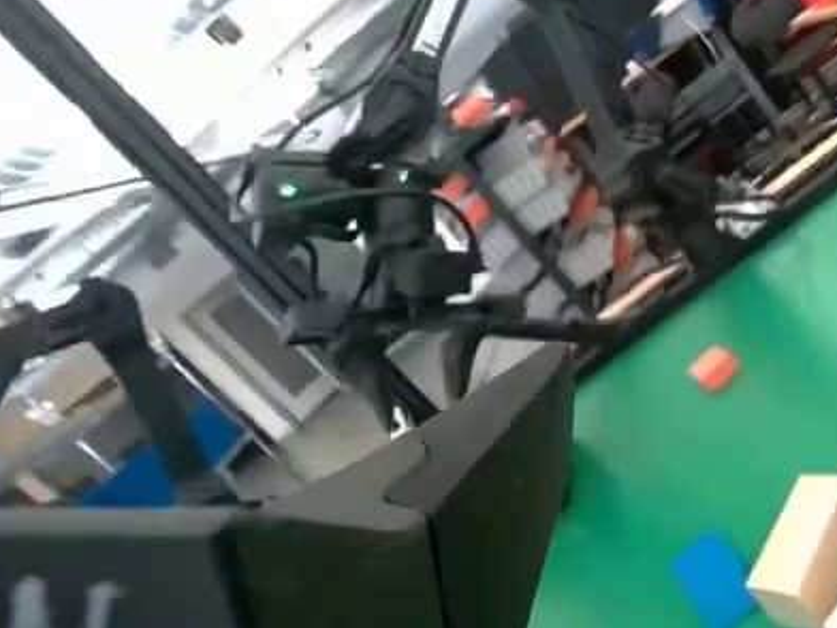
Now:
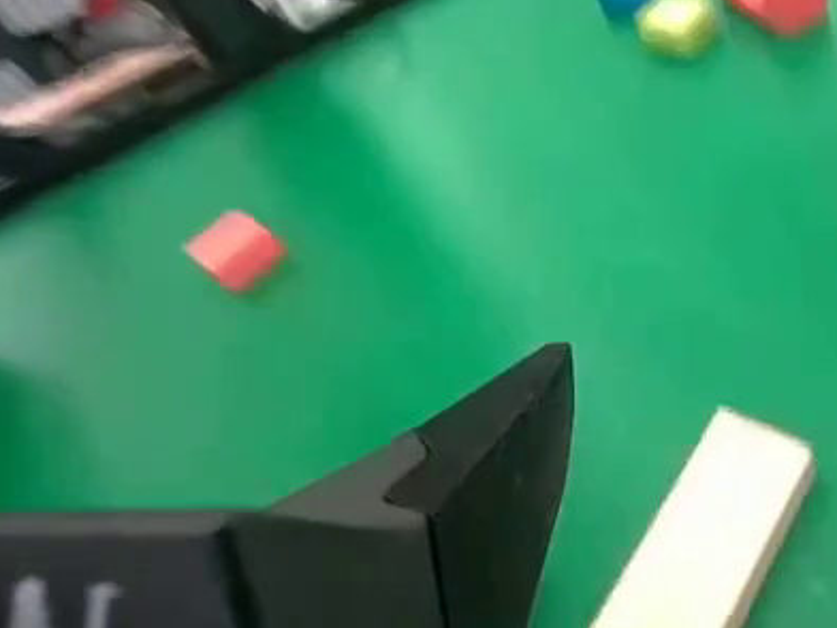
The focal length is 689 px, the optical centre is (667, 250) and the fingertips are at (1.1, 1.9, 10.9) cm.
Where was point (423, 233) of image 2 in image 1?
[820, 347]
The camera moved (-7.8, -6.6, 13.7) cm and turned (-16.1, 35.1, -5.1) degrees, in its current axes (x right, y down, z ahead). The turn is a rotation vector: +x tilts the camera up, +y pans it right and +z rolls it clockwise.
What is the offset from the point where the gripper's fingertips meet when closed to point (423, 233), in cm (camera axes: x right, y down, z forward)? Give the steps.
Match in image 1: (820, 347)
Lens distortion: small
Without the rotation = (820, 347) rotated by (16.1, -35.1, 5.1) degrees = (377, 139)
Shift in y = 139 - 233 = -94 px
Pixels from centre = 139 - 250 = -111 px
Depth = (focal length * move down - pixels from centre * move ahead) / shift = (689 * (-6.6) - (-111) * 13.7) / (-94) = (-4547.4 - (-1520.7)) / (-94) = -3026.7 / (-94) = 32.2 cm
Right of the camera = (x - centre x) * depth / focal length = (423 - 667) * 32.2 / 689 = -11.4 cm
Down from the camera = (y - centre y) * depth / focal length = (233 - 250) * 32.2 / 689 = -0.8 cm
From the fingertips = (right, down, depth) - fingertips = (-11.4, -0.8, 32.2) - (1.1, 1.9, 10.9) = (-12.5, -2.7, 21.3) cm
Is that point where the fingertips would close? no
